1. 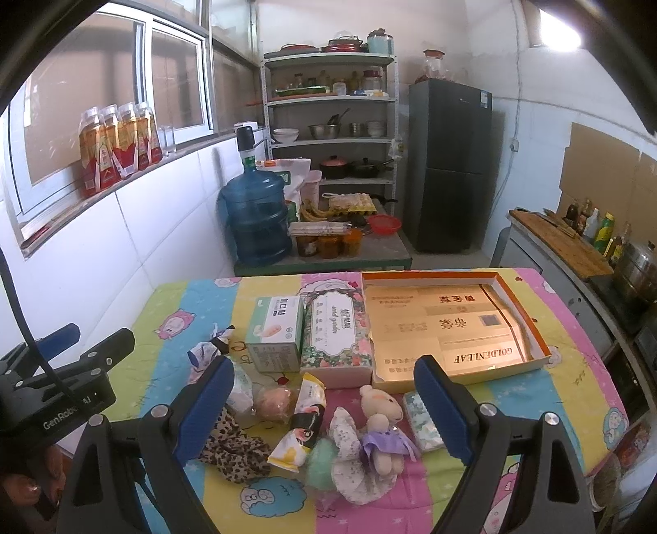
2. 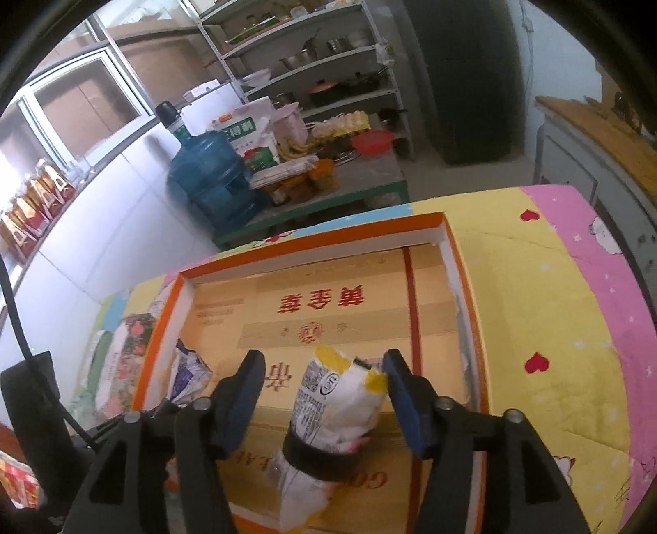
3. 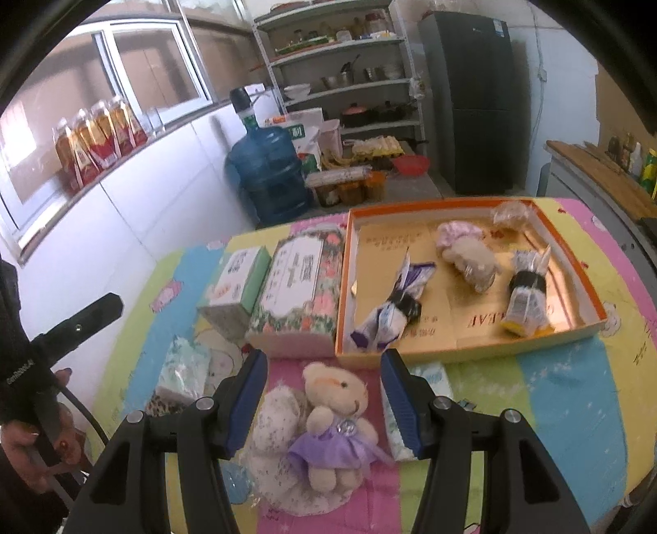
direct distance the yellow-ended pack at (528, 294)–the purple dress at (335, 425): 21.5 centimeters
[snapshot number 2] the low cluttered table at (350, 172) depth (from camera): 87.4 centimeters
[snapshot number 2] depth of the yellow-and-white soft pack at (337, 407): 10.1 centimeters
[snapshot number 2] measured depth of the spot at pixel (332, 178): 80.6 centimeters
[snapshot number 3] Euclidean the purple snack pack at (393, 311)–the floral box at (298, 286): 9.3 centimeters
